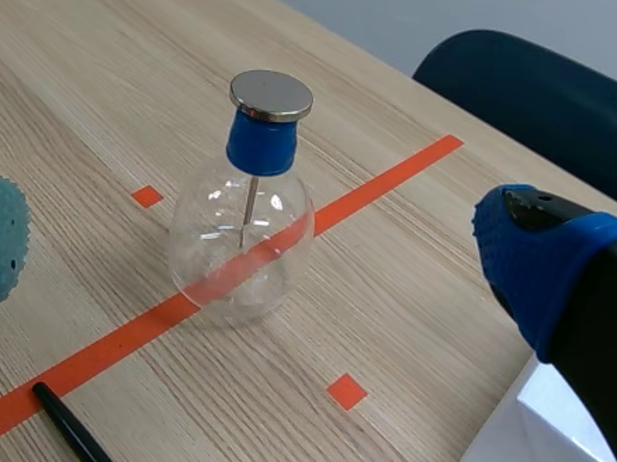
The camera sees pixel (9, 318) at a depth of 341 millimetres.
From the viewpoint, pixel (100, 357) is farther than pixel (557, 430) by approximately 62 millimetres.
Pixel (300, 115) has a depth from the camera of 292 millimetres.
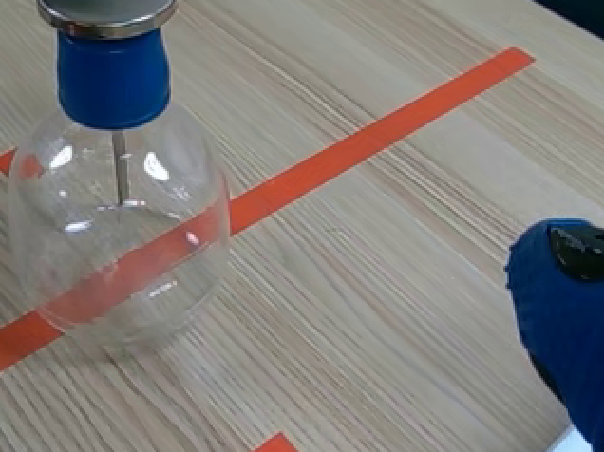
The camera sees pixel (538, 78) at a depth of 498 millimetres.
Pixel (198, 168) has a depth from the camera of 292 millimetres.
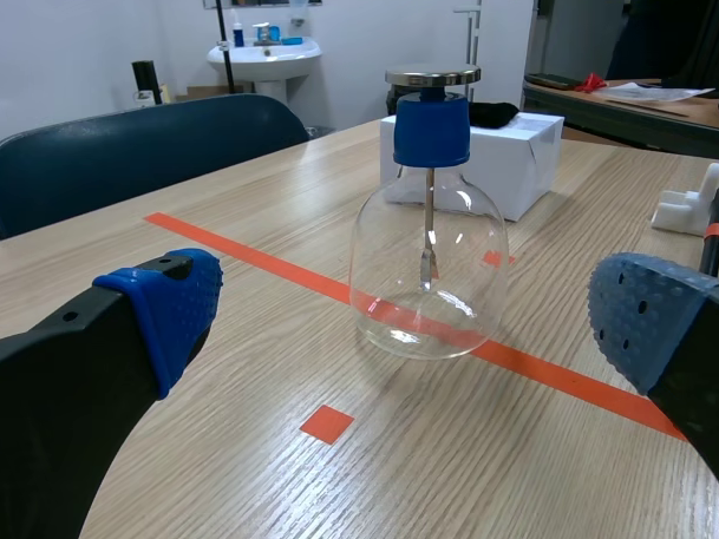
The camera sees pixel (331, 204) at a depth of 490 millimetres.
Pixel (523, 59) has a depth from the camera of 2228 millimetres.
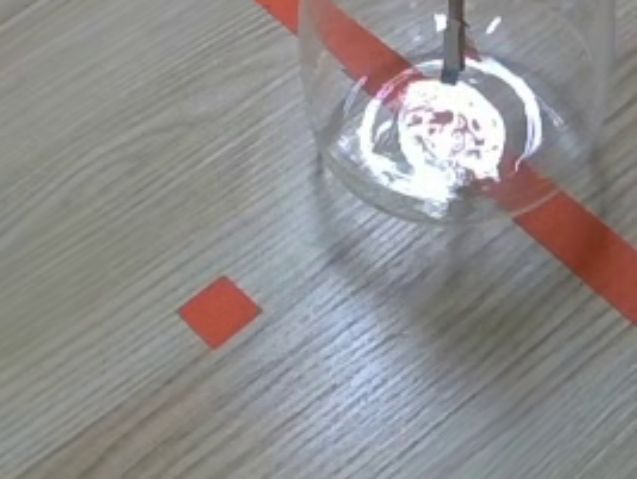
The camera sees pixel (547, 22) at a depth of 242 millimetres.
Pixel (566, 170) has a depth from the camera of 289 millimetres.
